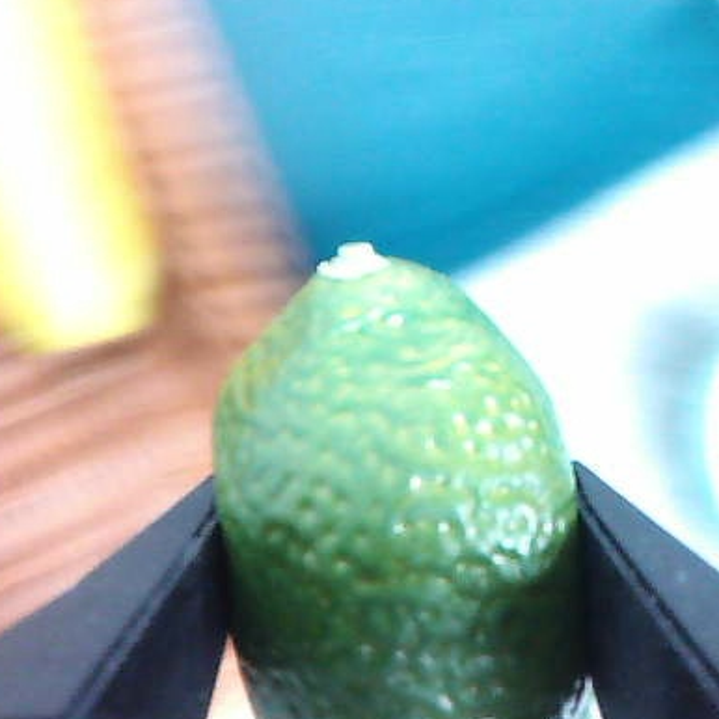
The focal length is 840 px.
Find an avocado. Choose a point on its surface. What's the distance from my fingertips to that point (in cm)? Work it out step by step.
Where the fingertips would meet: at (411, 489), depth ~ 12.3 cm
Avocado: at (395, 494), depth ~ 9.7 cm
Ahead = object depth - fingertip depth = 9.7 - 12.3 = -2.6 cm
Right of the fingertips ~ -0.2 cm
Down from the fingertips ~ -0.6 cm
Straight-line distance = sqrt(ahead**2 + right**2 + down**2) = sqrt((-2.6)**2 + (-0.2)**2 + (-0.6)**2) = 2.7 cm
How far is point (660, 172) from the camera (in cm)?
35.2
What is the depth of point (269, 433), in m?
0.105
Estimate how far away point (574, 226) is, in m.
0.336
